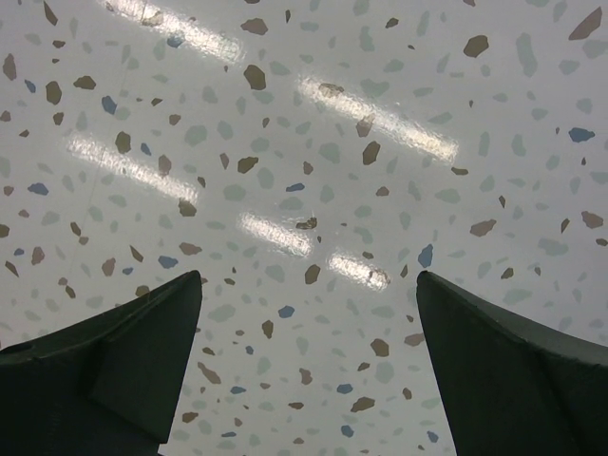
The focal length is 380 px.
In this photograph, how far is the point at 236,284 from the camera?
35.1cm

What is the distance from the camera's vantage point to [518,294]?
0.33 metres

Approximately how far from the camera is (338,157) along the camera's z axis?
1.033 ft

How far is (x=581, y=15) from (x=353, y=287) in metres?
0.28

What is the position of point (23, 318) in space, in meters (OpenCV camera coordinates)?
(-0.296, 0.087, 0.378)

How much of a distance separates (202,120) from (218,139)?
20 millimetres

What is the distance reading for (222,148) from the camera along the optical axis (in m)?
0.32

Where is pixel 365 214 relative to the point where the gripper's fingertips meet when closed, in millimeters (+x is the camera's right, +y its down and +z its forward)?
(48, -35, 176)

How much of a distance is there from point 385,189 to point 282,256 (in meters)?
0.11

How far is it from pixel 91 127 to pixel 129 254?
0.12m

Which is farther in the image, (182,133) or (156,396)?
(182,133)

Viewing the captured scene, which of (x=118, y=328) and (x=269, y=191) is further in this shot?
(x=269, y=191)

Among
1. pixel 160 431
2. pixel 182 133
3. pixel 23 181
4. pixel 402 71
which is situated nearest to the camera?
pixel 160 431

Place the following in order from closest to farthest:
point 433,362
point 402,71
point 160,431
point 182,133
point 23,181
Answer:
1. point 160,431
2. point 433,362
3. point 402,71
4. point 182,133
5. point 23,181

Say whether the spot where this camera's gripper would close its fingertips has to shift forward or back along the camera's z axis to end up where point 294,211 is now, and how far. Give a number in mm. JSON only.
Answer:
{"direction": "forward", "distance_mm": 180}

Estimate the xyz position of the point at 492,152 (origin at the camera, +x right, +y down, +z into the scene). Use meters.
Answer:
(0.148, -0.067, 0.304)

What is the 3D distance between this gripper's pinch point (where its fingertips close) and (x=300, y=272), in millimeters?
195

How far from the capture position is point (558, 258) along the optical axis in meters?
0.32

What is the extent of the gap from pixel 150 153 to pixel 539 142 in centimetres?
32.6

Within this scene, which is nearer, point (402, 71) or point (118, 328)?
point (118, 328)

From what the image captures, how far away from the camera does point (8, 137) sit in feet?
1.08

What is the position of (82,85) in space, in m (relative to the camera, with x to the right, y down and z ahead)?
(-0.195, -0.127, 0.315)

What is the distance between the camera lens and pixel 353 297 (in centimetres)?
34.6

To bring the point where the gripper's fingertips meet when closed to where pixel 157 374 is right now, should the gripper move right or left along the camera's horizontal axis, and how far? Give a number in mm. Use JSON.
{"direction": "left", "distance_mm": 43}

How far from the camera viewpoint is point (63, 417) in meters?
0.07

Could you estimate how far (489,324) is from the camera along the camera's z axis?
0.09 meters
